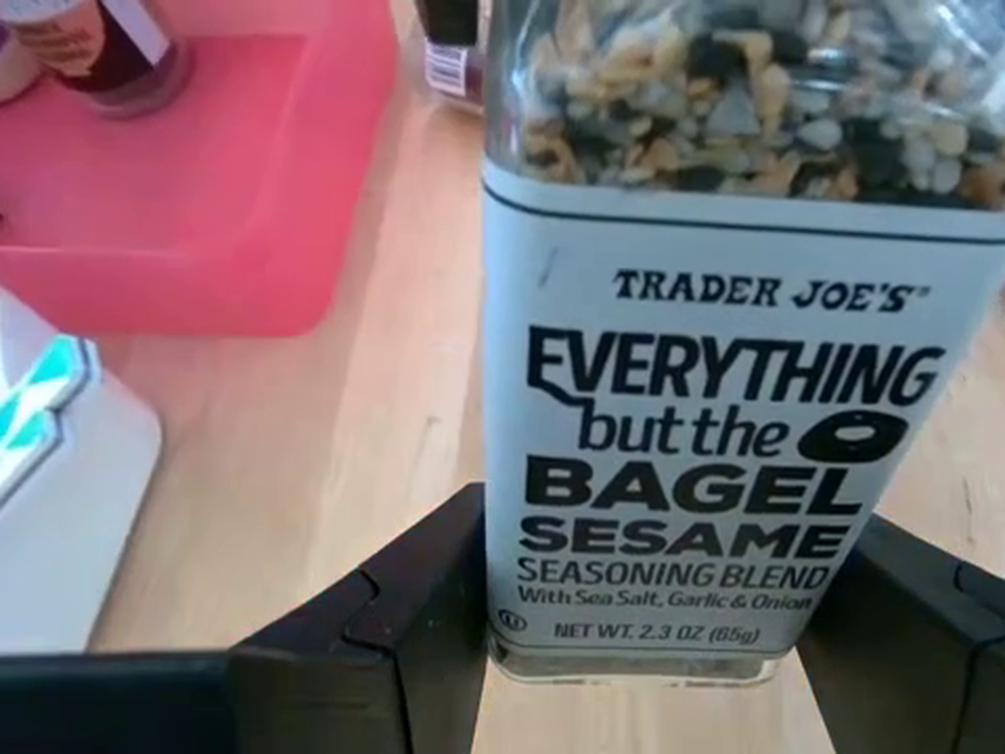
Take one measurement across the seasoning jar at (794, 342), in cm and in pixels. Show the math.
True span ≈ 4.0 cm
Endpoints: (486, 342), (968, 342)
Span in pixels = 968 - 486 = 482 px
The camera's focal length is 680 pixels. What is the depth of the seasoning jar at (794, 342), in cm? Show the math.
Distance = focal length × true span / span in pixels = 680 × 4.0 / 482 = 5.6 cm
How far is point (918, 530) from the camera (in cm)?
20.8
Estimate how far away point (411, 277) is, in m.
0.267
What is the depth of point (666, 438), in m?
0.062
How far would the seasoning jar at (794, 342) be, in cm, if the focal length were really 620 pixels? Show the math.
Distance = focal length × true span / span in pixels = 620 × 4.0 / 482 = 5.1 cm
